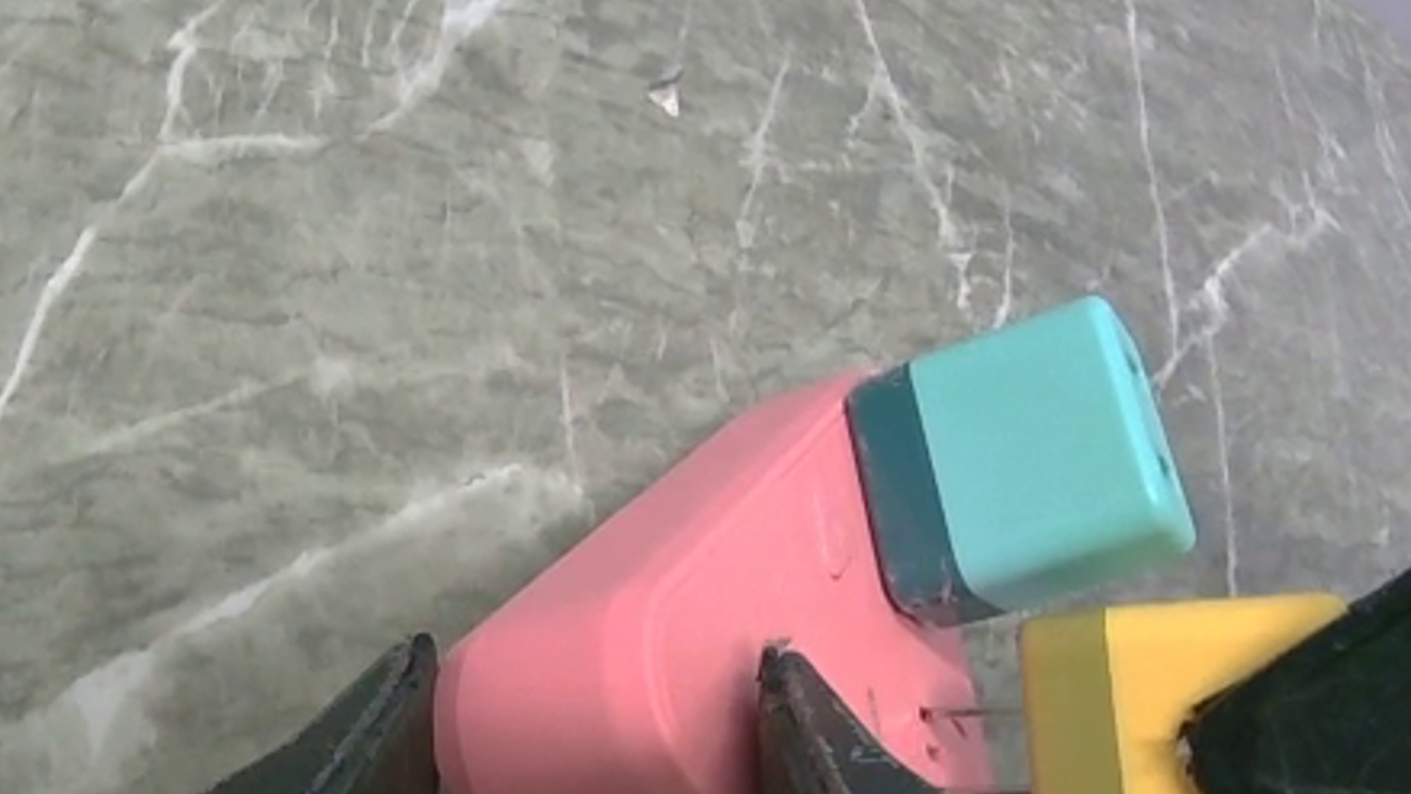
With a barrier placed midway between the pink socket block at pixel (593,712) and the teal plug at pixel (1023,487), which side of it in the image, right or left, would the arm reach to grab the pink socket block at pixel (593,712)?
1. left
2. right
1
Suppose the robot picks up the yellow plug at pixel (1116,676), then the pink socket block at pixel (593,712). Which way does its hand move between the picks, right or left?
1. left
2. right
1
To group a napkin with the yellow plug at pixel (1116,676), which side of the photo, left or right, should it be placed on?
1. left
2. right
2
